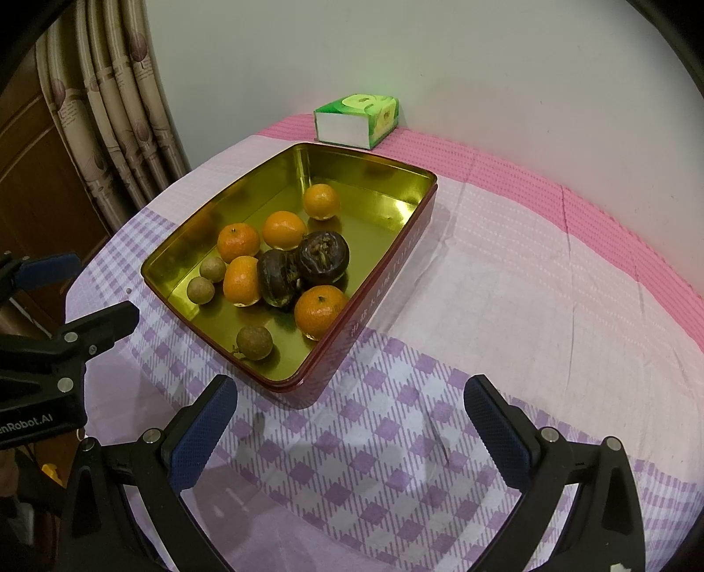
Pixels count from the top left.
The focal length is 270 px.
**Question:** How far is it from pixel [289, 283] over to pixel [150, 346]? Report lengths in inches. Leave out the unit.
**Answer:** 5.6

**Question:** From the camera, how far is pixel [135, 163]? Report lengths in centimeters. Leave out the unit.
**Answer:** 68.0

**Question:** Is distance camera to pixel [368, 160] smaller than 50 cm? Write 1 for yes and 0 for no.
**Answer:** 1

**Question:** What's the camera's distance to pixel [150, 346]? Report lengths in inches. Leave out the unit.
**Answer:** 7.4

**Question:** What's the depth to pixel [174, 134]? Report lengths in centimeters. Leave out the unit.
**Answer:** 76.2

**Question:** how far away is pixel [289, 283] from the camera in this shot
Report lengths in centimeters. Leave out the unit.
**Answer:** 18.6

